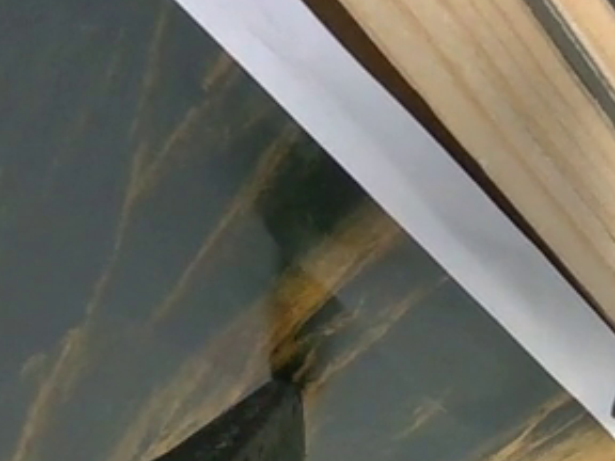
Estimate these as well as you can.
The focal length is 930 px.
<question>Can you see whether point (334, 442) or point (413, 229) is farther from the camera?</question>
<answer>point (334, 442)</answer>
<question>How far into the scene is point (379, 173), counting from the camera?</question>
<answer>about 12.2 centimeters</answer>
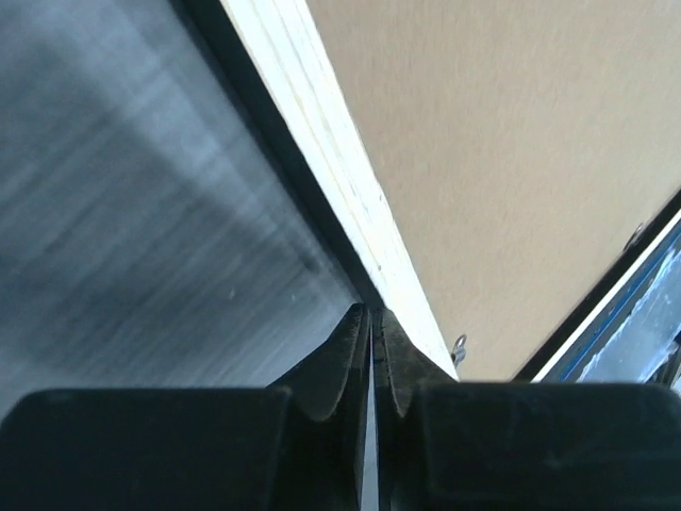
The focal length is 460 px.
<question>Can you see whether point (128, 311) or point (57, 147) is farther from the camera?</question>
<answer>point (128, 311)</answer>
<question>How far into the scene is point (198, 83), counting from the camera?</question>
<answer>about 10.0 centimeters</answer>
